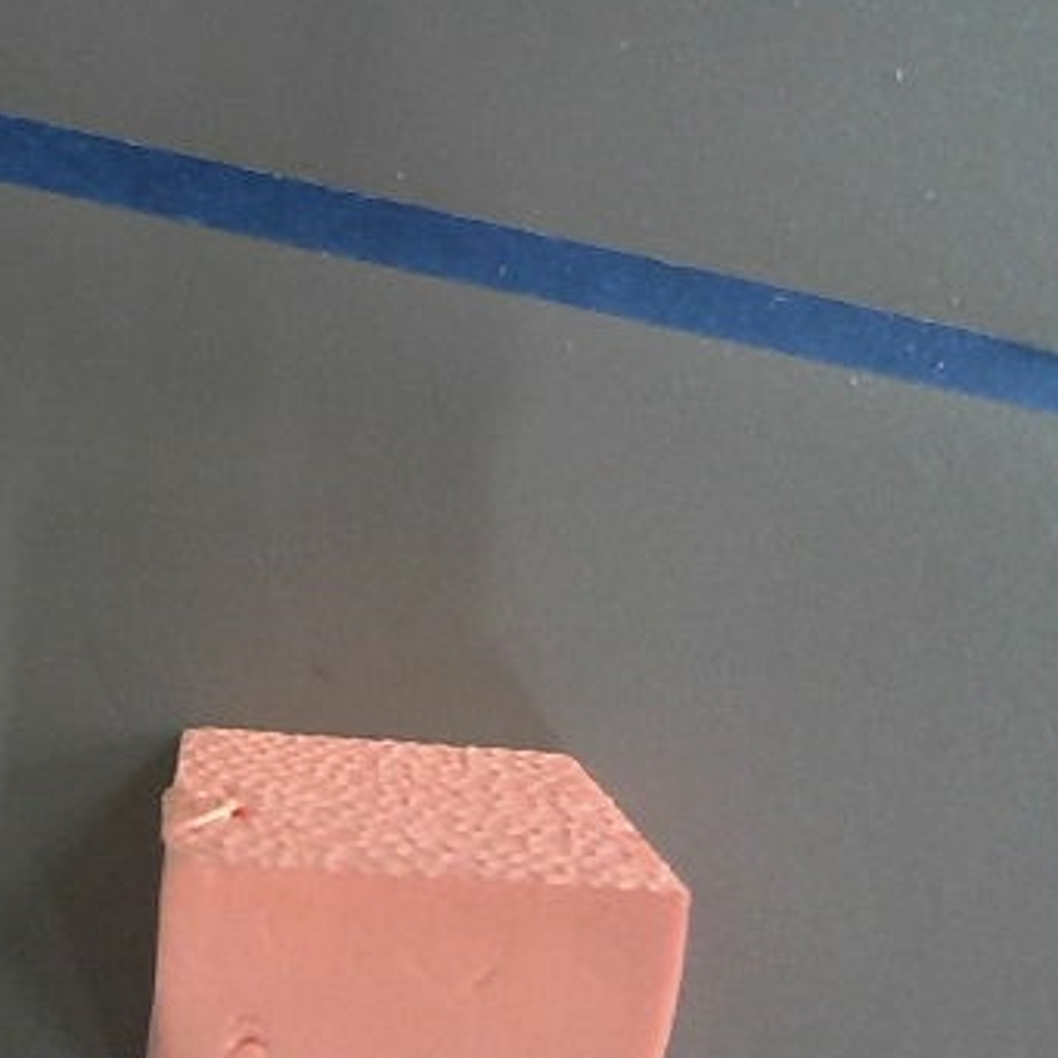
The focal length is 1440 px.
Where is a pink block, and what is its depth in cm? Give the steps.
Position in the image: (426, 938)
Endpoints: (158, 939), (678, 976)
Apparent size = √((678 − 158)² + (976 − 939)²) = 521 px
True size ≈ 5.8 cm
Depth = focal length × true size ÷ apparent size = 1440 × 5.8 ÷ 521 = 16.0 cm
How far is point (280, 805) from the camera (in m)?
0.182
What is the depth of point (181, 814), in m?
0.173
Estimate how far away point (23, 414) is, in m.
0.214
